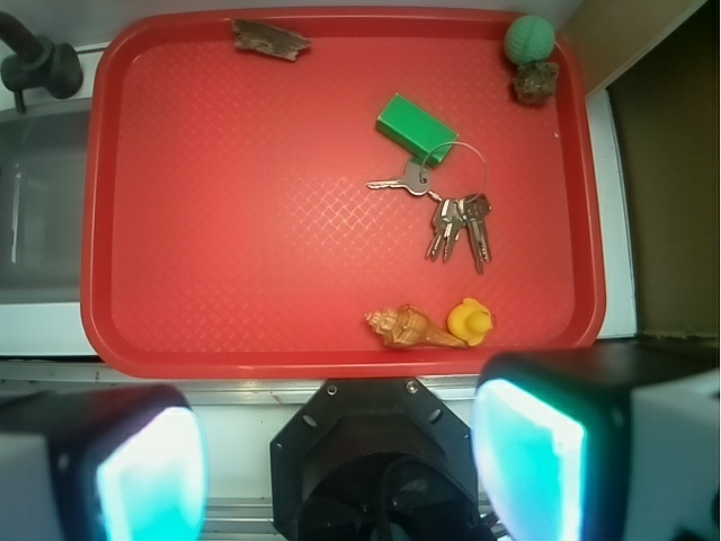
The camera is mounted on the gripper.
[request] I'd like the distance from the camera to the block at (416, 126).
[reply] 296 millimeters.
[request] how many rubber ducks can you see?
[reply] there's one rubber duck.
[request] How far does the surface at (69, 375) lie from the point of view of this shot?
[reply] 292 millimeters.
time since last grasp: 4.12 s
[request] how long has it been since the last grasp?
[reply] 4.12 s
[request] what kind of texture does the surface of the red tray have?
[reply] a fine crosshatched, bumpy pattern
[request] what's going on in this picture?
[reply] a red tray seen from above holds a bunch of keys, a green block, a spiral shell, a small yellow duck, a green ball, a piece of bark and a brownish rock-like lump, with parts of a gripper at the bottom edge.
